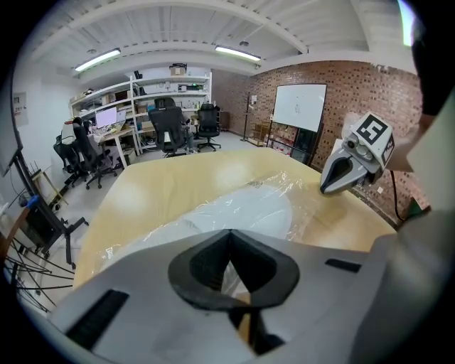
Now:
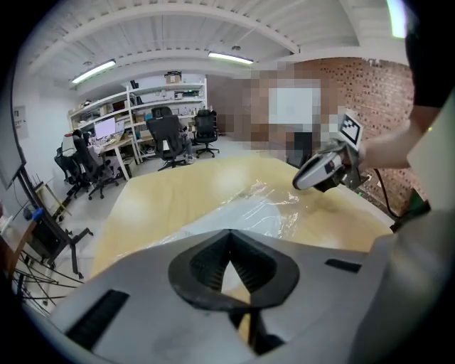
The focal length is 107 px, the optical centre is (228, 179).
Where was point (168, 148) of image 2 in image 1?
[170, 140]
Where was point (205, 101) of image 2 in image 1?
[209, 95]
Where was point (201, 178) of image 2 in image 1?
[205, 167]
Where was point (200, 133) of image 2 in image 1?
[202, 127]
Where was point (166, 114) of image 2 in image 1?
[169, 106]
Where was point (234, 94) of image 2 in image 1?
[239, 90]
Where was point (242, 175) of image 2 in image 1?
[247, 167]
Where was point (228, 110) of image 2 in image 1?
[232, 107]
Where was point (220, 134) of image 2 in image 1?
[223, 130]
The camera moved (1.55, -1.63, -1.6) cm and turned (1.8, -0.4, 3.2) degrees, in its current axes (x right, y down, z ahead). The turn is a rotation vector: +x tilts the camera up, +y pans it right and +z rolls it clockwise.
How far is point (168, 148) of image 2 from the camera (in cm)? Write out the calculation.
In image 1: (170, 140)
Lens distortion: too large to triangulate
Depth by eye ~ 154.0 cm
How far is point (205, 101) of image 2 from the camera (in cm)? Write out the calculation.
In image 1: (209, 95)
Lens distortion: too large to triangulate
Depth by eye ~ 235.6 cm
